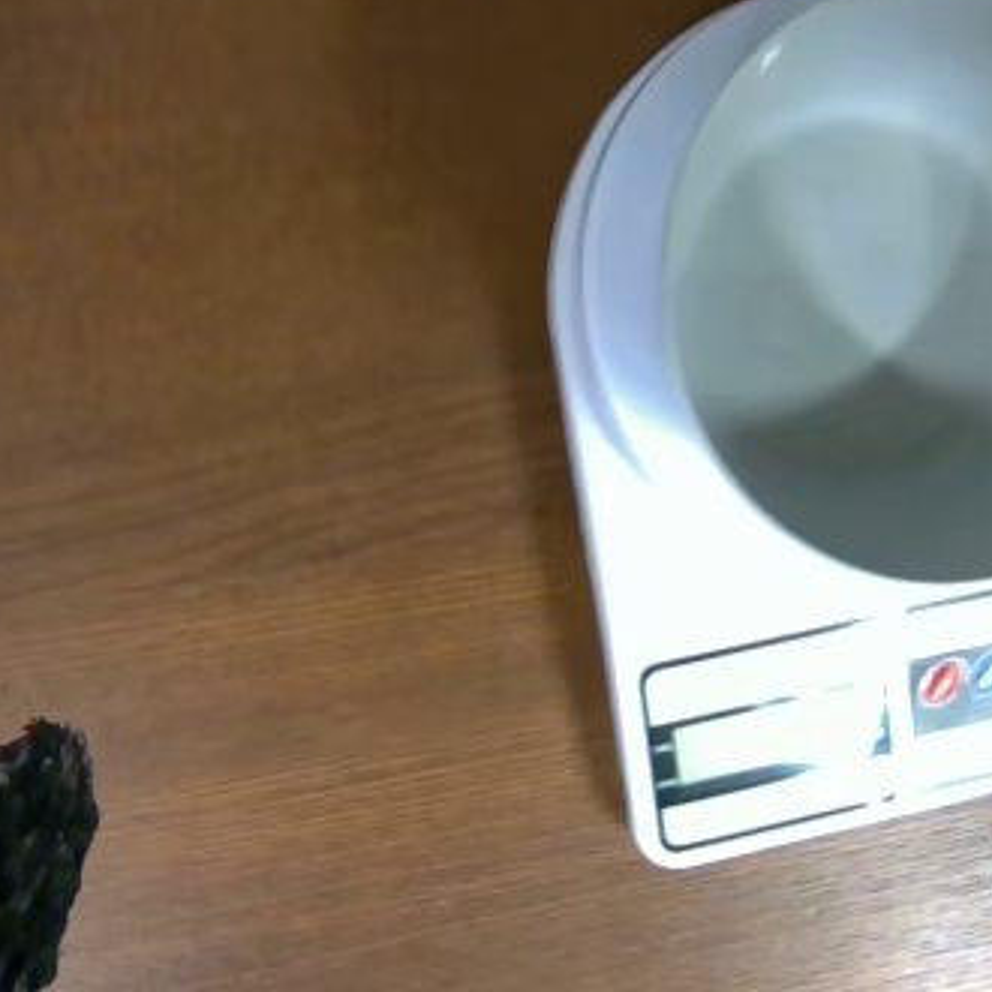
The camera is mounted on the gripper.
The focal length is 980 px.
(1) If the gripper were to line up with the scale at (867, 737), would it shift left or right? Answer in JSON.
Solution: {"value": "right"}
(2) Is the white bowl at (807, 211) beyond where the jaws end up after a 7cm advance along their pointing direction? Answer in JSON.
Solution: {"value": true}
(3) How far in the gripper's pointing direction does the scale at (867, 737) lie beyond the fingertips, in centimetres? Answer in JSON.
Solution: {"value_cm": 14}
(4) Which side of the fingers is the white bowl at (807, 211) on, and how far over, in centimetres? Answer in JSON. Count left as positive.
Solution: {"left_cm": -6}
